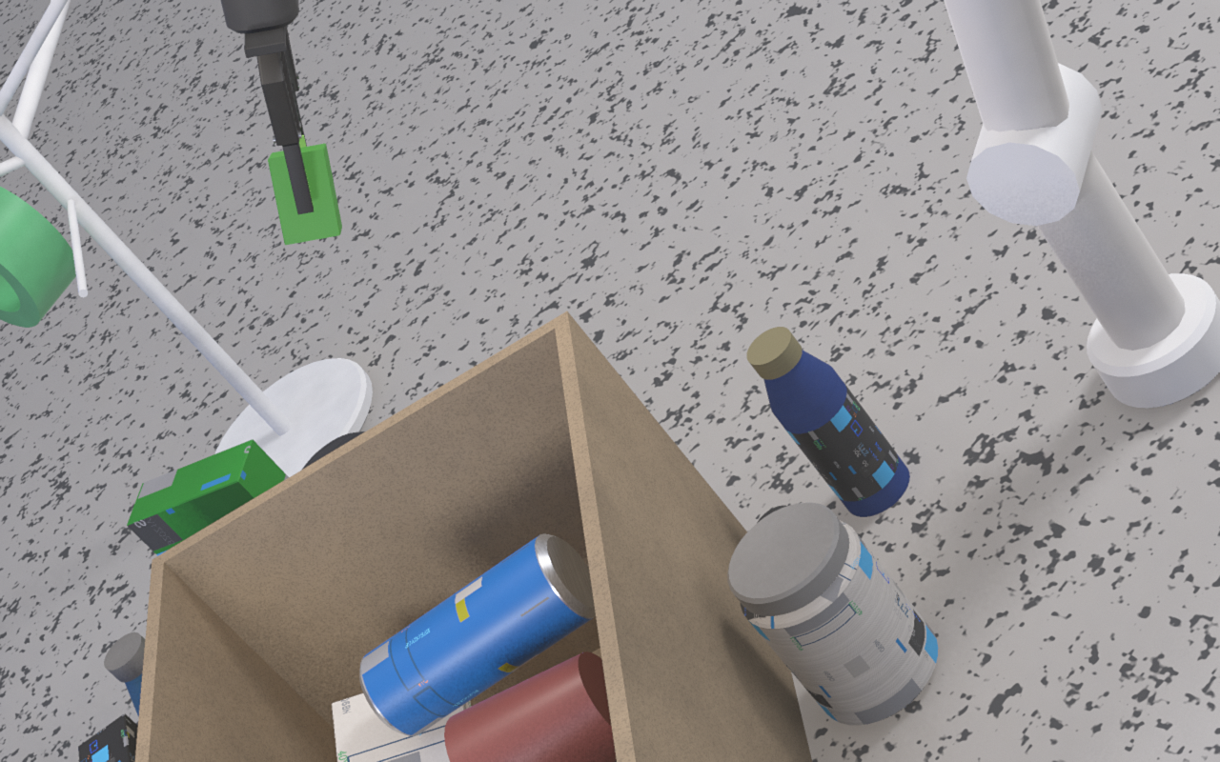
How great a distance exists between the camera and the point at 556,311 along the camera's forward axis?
1883 millimetres

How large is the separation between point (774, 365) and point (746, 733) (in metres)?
0.240

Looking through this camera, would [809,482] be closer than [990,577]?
No

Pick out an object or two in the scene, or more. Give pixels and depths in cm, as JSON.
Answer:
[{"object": "cup", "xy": [539, 719], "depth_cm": 126.1}, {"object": "bottle", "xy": [828, 425], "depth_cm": 146.6}]

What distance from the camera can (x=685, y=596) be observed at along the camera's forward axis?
52.74 inches

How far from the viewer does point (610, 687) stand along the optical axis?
1174mm

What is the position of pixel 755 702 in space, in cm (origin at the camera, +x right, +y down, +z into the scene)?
(7.9, 17.4, 135.2)

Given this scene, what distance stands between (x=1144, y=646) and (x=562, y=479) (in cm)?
36.4

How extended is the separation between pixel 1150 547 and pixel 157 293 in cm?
83.2

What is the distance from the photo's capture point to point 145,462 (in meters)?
2.091

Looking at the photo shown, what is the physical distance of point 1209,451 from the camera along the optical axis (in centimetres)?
138.4

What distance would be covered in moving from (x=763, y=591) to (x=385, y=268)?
0.829m

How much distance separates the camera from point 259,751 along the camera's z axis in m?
1.476

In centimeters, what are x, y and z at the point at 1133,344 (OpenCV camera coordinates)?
(29.7, -2.1, 142.0)

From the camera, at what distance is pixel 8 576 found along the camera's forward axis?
208.9 cm

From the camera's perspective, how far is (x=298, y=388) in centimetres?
199.8

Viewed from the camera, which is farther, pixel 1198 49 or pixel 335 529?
pixel 1198 49
